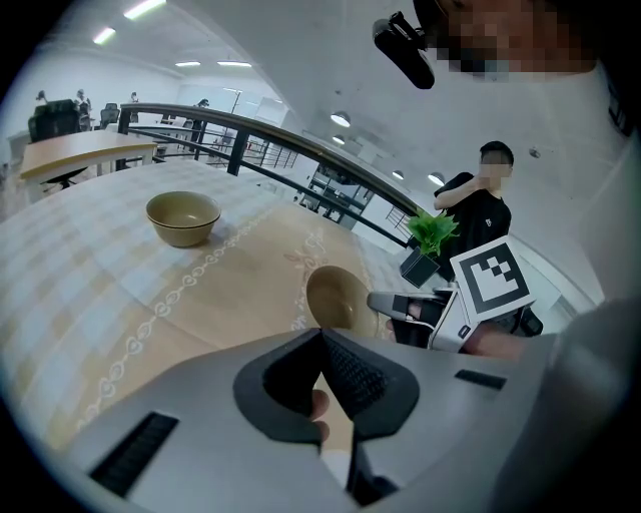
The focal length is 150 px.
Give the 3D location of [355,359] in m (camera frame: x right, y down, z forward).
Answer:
(0.019, 0.056, 0.068)

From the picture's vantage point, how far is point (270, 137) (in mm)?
645

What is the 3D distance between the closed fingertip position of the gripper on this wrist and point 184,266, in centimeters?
20.8

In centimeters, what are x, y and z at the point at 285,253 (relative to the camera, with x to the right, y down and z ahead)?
(-6.9, 0.4, 30.9)

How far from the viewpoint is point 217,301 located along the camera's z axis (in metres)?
0.164

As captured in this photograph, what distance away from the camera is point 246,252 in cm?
25.5

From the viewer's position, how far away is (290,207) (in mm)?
540

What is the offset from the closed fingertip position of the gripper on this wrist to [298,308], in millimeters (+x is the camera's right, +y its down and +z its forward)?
(-38, 31, 109)

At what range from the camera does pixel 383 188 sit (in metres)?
0.702

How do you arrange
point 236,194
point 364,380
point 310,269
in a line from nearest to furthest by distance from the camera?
point 364,380
point 310,269
point 236,194

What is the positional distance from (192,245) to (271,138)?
2.388 ft

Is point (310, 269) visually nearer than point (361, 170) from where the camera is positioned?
Yes

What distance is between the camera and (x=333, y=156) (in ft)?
2.185

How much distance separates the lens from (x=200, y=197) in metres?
0.227

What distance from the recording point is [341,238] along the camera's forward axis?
529 mm

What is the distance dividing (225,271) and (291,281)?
10.8 centimetres

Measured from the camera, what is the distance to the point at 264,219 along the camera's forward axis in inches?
14.91

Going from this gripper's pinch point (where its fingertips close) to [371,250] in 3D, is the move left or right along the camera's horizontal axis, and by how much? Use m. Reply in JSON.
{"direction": "right", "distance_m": 0.204}

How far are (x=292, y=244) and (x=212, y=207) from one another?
0.603ft

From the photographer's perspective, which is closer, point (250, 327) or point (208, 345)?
point (208, 345)

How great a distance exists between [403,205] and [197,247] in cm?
85.5

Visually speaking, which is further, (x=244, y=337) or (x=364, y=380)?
(x=244, y=337)

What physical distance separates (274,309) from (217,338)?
8.2cm

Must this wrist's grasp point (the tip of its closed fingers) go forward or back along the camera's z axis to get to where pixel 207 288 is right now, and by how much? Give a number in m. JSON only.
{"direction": "forward", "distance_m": 0.059}

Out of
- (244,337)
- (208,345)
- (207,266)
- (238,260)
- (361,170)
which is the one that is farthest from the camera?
(361,170)

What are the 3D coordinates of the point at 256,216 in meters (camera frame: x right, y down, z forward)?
(-0.161, -0.092, 0.371)

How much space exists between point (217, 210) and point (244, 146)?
737 mm
